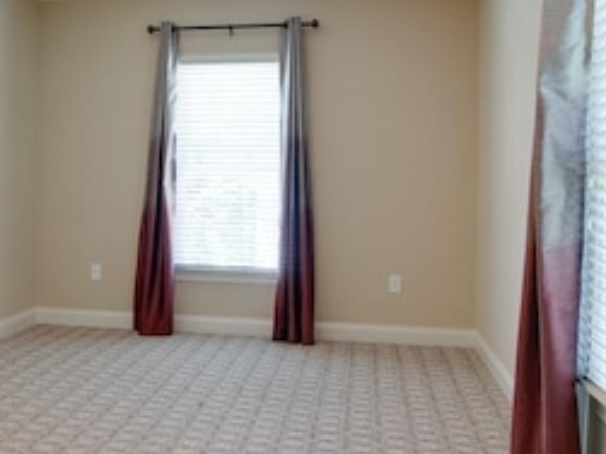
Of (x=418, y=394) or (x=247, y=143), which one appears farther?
(x=247, y=143)

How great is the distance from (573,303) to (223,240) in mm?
3214

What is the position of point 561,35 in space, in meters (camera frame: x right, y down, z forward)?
(0.89, -0.68, 2.57)

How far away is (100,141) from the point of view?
5.37m

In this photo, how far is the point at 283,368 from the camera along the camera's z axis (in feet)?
14.9

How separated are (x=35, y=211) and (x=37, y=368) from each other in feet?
5.41

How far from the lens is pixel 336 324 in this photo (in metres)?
5.32

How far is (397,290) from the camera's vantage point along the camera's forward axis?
5.31 m

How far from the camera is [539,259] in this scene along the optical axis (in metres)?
2.66

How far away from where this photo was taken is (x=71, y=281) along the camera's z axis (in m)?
5.45

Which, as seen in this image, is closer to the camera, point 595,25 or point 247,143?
point 595,25

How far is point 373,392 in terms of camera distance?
4116 mm

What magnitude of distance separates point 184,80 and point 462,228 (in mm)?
2339

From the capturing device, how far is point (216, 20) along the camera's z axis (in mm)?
5225

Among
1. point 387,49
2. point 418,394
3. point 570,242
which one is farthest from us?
point 387,49

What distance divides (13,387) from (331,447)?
6.05 ft

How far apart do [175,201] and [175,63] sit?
3.50ft

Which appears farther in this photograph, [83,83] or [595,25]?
[83,83]

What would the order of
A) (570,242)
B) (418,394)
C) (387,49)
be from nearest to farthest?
(570,242)
(418,394)
(387,49)

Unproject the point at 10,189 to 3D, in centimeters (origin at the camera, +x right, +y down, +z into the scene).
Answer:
(-222, -29, 500)

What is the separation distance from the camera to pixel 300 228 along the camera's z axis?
5148 mm

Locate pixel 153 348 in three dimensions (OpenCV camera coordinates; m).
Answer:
(-1.07, 0.85, 4.85)

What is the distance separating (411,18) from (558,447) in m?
3.44
